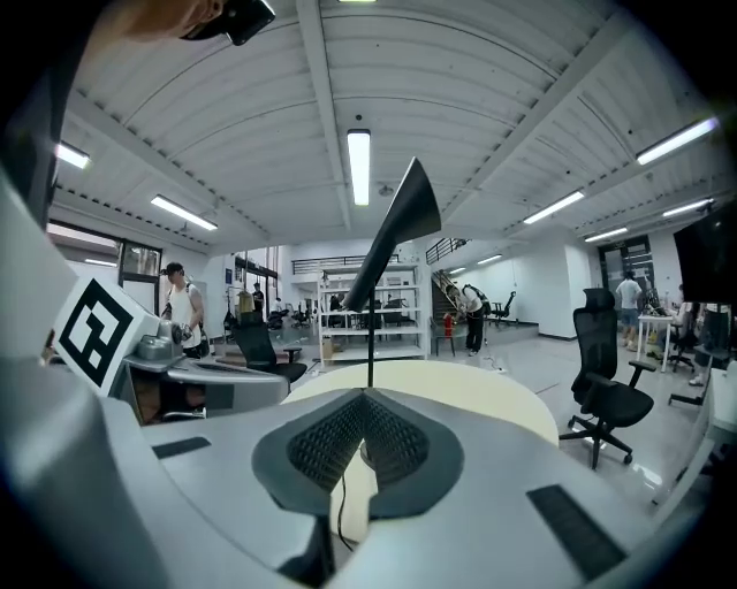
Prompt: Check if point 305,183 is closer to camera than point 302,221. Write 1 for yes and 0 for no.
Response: 1

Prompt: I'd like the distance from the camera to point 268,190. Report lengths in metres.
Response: 2.21 m.

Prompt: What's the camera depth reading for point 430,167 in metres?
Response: 1.97 m.

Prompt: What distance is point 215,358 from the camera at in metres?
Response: 3.54 m.

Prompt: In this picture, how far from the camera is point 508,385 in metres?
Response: 0.62 m.

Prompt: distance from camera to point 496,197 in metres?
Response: 2.42 m.

